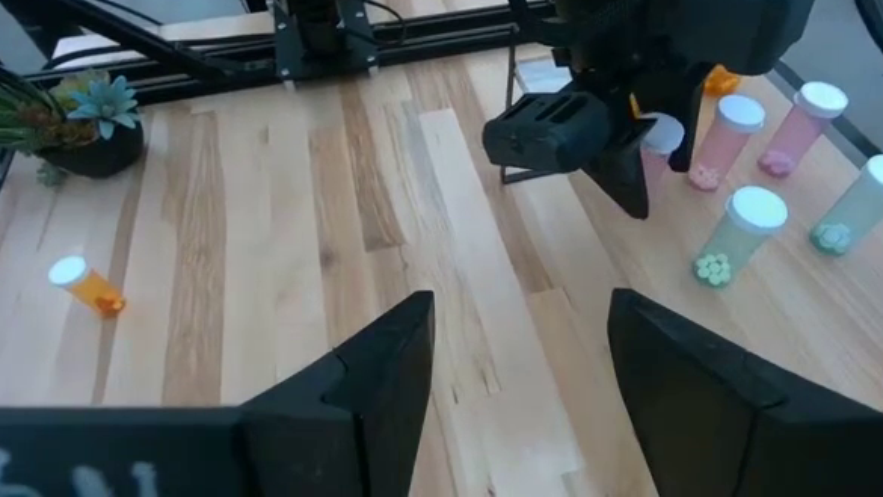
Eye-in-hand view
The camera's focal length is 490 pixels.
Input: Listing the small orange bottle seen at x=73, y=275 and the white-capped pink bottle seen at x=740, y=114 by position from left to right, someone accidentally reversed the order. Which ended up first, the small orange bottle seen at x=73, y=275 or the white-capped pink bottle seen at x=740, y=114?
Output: the white-capped pink bottle
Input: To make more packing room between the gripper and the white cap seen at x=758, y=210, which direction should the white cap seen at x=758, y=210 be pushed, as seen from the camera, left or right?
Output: right
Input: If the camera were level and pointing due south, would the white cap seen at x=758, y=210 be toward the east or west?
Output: west
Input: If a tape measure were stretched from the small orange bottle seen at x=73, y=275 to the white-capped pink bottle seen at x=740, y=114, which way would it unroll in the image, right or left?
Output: right
